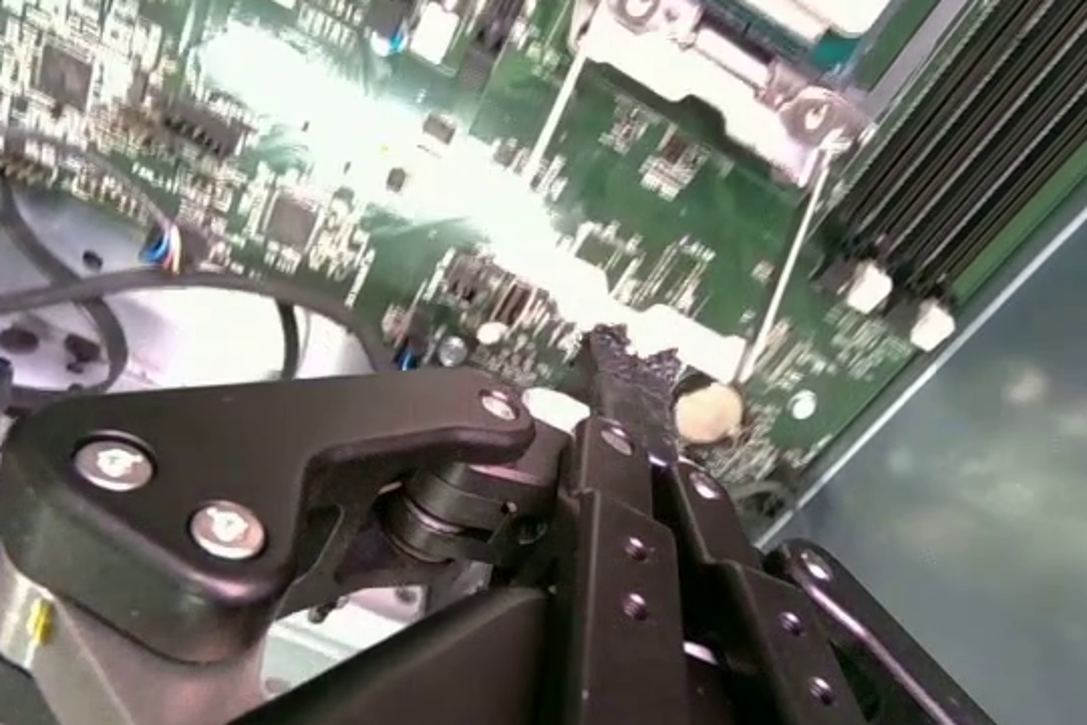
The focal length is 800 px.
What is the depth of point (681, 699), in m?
0.073
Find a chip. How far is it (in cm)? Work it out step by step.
Location: (63, 77)
Endpoints: (38, 68), (89, 85)
Span in pixels = sqrt((89 - 38)^2 + (85 - 68)^2) = 54 px
Actual span: about 1.2 cm
Depth = focal length * actual span / span in pixels = 800 * 1.2 / 54 = 17.8 cm
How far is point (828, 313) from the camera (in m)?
0.213
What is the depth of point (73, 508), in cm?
6.5
